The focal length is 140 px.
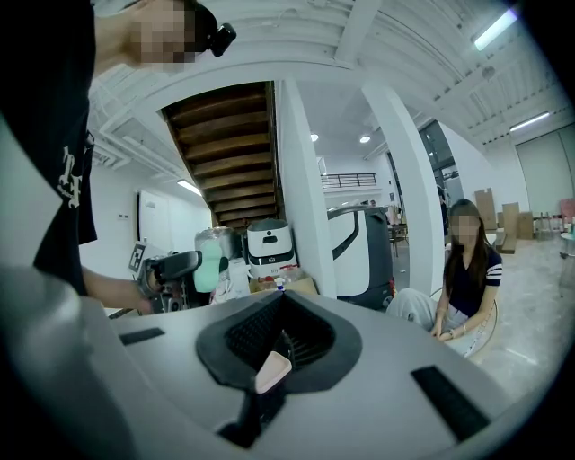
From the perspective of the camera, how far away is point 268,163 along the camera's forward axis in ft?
6.401

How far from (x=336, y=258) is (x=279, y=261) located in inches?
25.01

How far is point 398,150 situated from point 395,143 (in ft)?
0.243

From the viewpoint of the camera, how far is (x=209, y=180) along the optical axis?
195.5 cm

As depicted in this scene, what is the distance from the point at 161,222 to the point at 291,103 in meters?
3.230

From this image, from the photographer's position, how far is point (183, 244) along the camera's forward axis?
300.3 centimetres

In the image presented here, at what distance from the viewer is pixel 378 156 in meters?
6.504

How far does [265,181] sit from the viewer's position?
7.379ft

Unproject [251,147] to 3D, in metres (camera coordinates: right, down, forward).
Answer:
(-0.481, -1.056, 1.662)

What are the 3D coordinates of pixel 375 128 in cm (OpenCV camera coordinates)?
(396.9, -434.6, 461.1)

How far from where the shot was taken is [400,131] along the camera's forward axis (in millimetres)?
801

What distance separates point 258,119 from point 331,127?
17.507ft

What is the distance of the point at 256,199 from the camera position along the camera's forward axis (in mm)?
2467

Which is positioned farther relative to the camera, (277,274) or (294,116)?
(277,274)

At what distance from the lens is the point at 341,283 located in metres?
1.141

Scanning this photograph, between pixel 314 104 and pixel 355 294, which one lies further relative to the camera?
pixel 314 104

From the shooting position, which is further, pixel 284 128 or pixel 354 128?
pixel 354 128

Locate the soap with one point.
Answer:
(211, 263)
